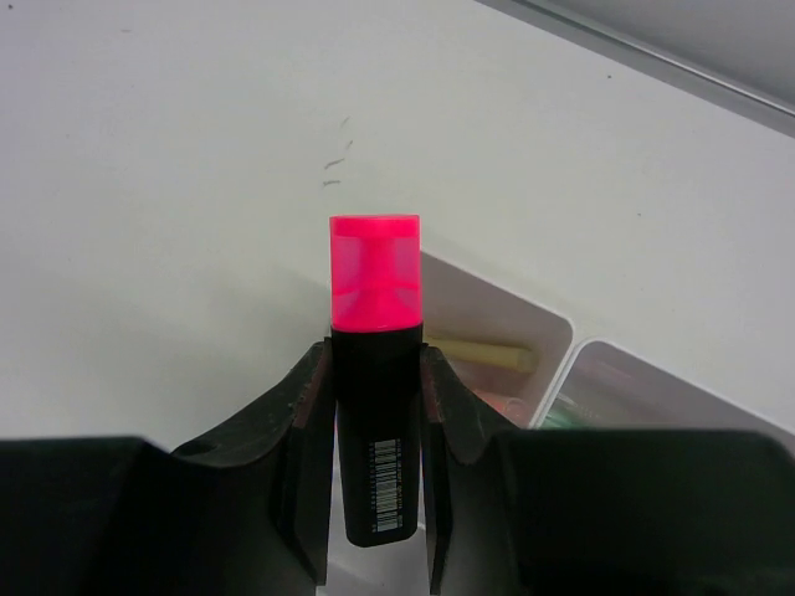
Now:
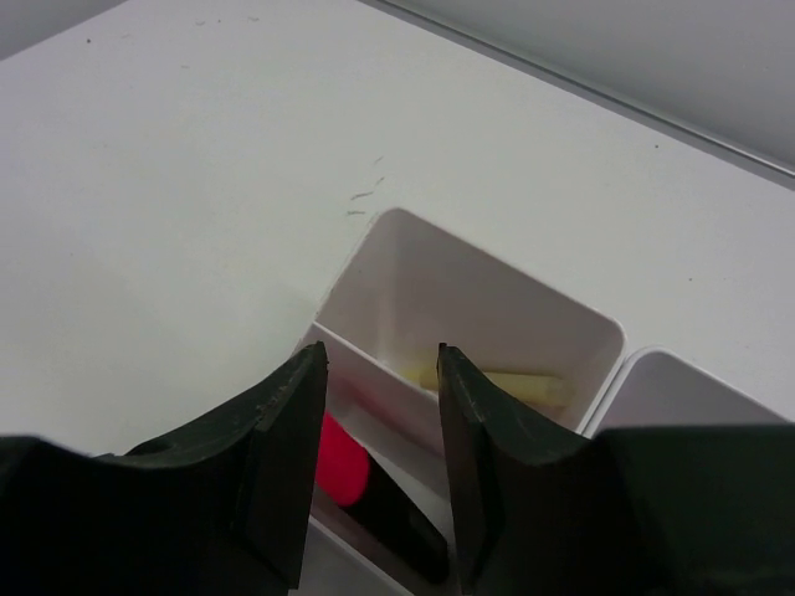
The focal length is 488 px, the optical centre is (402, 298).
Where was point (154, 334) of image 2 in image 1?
[171, 326]
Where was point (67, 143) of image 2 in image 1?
[30, 138]
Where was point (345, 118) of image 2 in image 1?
[305, 78]
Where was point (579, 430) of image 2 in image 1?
[543, 402]
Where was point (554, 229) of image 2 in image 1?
[516, 177]
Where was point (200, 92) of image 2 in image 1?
[151, 62]
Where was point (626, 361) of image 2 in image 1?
[575, 347]
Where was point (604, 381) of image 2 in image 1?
[560, 364]
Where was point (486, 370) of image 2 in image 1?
[468, 339]
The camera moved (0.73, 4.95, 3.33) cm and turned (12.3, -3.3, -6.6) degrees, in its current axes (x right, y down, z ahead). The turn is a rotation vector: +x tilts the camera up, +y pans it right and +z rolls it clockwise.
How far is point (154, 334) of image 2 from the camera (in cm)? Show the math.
Match in image 1: (171, 326)
Lens distortion: small
Without the rotation = (171, 326) rotated by (-12.3, 3.3, 6.6) degrees = (191, 406)
Parallax in y = 406 - 334 = 72 px
Pixels from centre = 406 - 298 = 108 px
Depth = (focal length × move down - pixels from centre × move ahead) / parallax = (488 × 4.95 - 108 × 3.33) / 72 = (2415.6 - 359.64) / 72 = 2055.96 / 72 = 28.6 cm
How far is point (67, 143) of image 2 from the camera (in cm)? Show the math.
Match in image 1: (30, 138)
Lens distortion: small
Without the rotation = (30, 138) rotated by (-12.3, 3.3, 6.6) degrees = (103, 216)
Parallax in y = 216 - 143 = 73 px
Pixels from centre = 216 - 298 = -82 px
Depth = (focal length × move down - pixels from centre × move ahead) / parallax = (488 × 4.95 - (-82) × 3.33) / 73 = (2415.6 - (-273.06)) / 73 = 2688.66 / 73 = 36.8 cm
